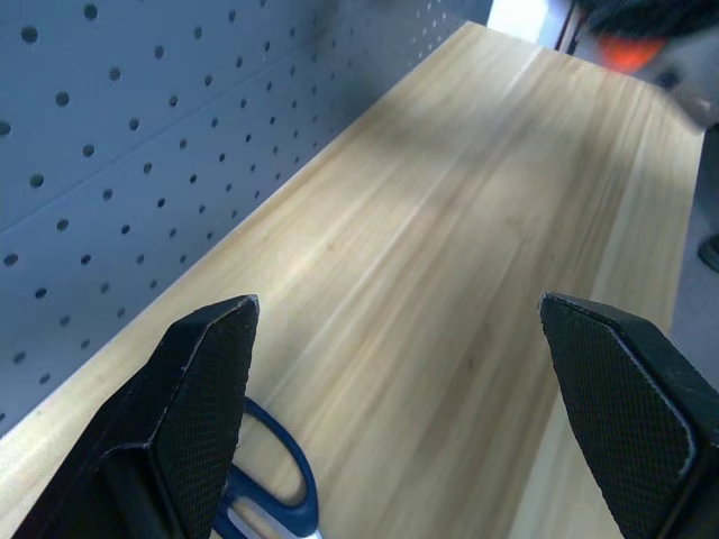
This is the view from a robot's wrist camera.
distance from camera to the spot at pixel (445, 289)? Use a full sentence.
Answer:
Relative to the camera, the spot at pixel (445, 289) sits at a depth of 29.9 cm.
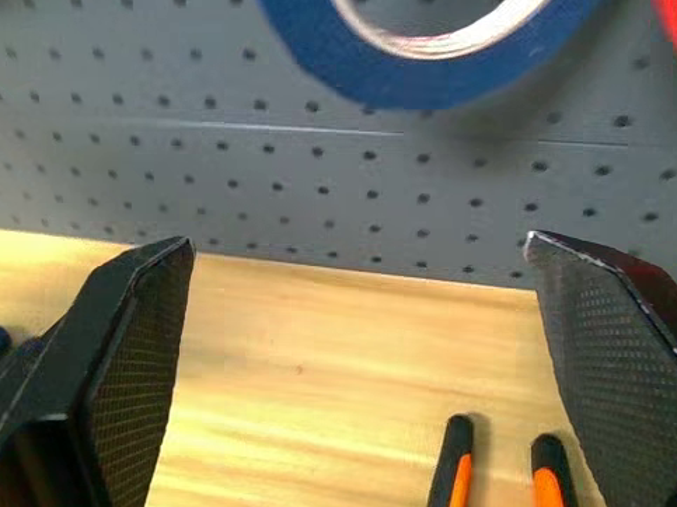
distance from camera to the spot at pixel (139, 395)? Use a full sentence.
Answer:
Relative to the camera, the spot at pixel (139, 395) sits at a depth of 7.1 cm.
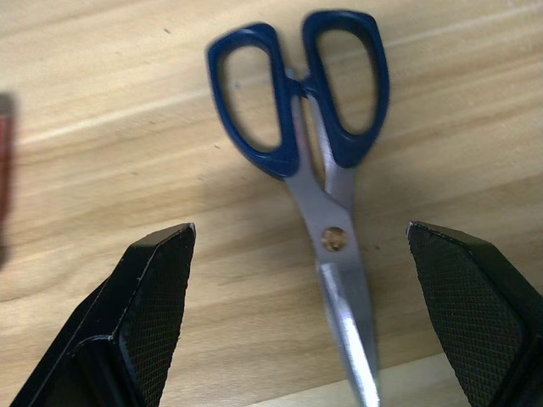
distance from camera to the spot at pixel (212, 340)? Use a full sentence.
Answer:
Relative to the camera, the spot at pixel (212, 340) sits at a depth of 14.1 cm.
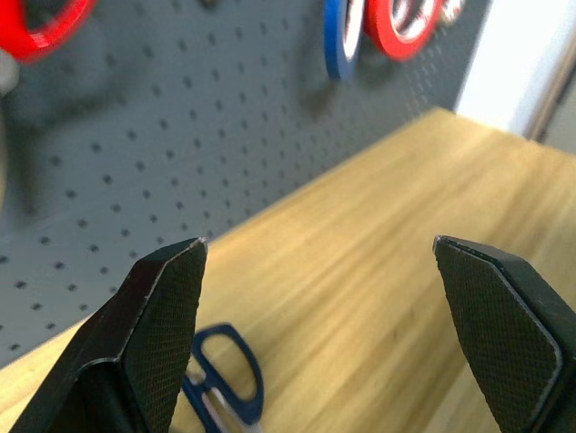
distance from camera to the spot at pixel (72, 287)? Use a full sentence.
Answer:
Relative to the camera, the spot at pixel (72, 287) sits at a depth of 29.4 cm.
